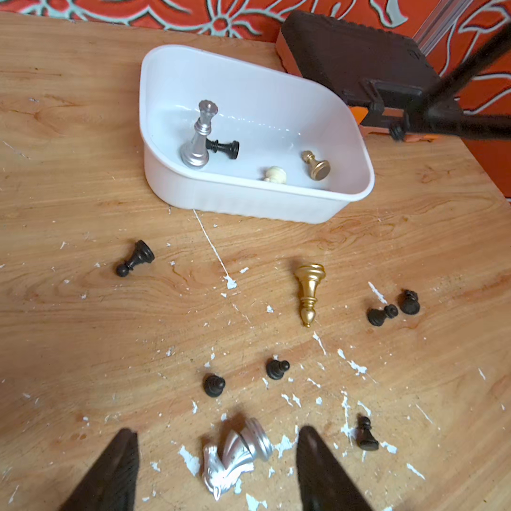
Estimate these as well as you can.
Operator: Move the end effector until it points at the toppled silver knight — how far in each direction, sideways and vertical?
Robot: 1.5 centimeters to the right, 12.5 centimeters down
Operator: How far back from the lens is the toppled silver knight?
Robot: 22.2 centimeters
